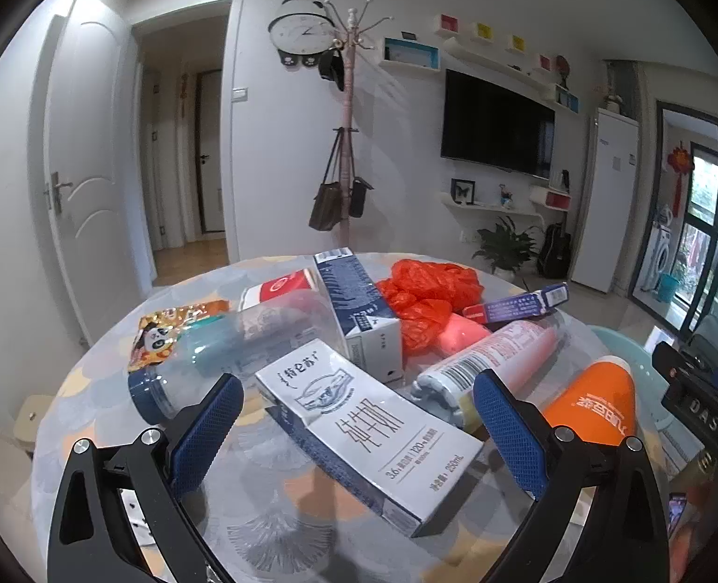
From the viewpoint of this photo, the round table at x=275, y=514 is twelve centimetres away.
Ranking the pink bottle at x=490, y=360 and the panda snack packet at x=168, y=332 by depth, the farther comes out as the panda snack packet.
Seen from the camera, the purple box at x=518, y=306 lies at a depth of twenty-two centimetres.
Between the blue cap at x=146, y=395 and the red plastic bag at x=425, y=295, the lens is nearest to the blue cap.
